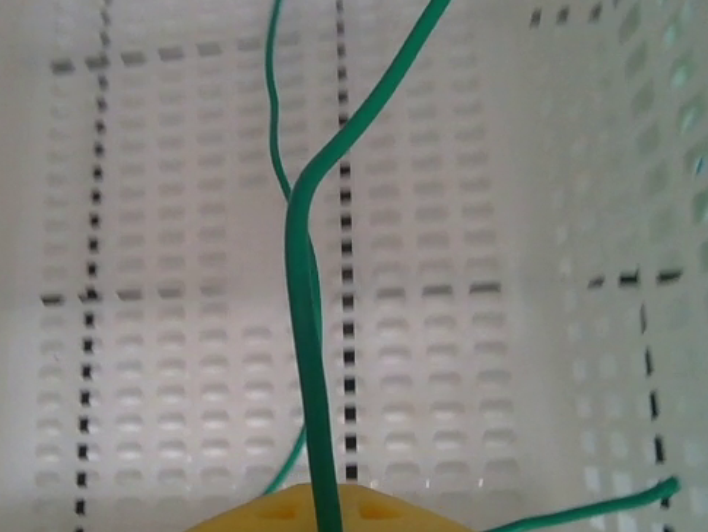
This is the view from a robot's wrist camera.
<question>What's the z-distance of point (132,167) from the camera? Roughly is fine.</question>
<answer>22cm</answer>
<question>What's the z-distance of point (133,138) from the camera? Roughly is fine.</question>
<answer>22cm</answer>
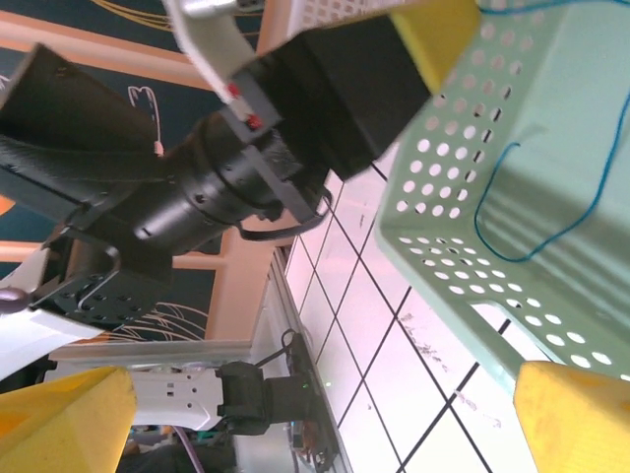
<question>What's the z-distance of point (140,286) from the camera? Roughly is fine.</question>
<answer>23cm</answer>
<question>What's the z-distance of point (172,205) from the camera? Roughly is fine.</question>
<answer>21cm</answer>
